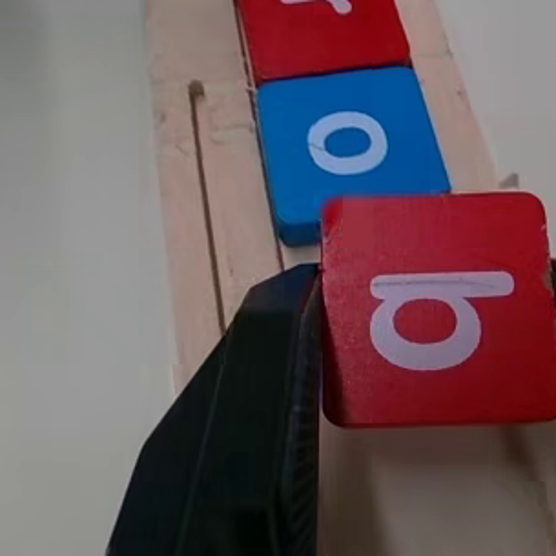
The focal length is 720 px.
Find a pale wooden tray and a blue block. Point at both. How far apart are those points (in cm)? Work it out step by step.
Pale wooden tray: pixel (454, 551), depth ≈ 10.7 cm
Blue block: pixel (354, 132), depth ≈ 13.6 cm
Difference in the image plane ≈ 6.8 cm
Depth difference = 13.6 - 10.7 = 2.9 cm
Straight-line distance = √(difference in the image plane² + depth difference²) = √(6.8² + 2.9²) = 7.4 cm
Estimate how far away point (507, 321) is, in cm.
9.3
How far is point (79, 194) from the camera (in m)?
0.14
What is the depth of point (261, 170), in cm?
13.8
